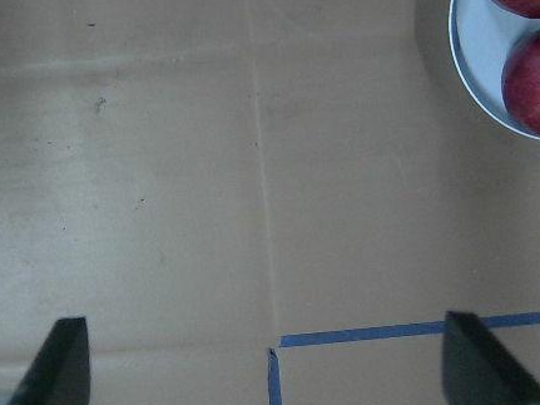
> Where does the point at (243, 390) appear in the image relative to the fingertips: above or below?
Below
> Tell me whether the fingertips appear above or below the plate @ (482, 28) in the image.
Below
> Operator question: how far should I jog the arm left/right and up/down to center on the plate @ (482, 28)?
Right: 183 millimetres, then up: 98 millimetres
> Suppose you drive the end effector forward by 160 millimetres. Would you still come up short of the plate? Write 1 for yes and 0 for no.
1
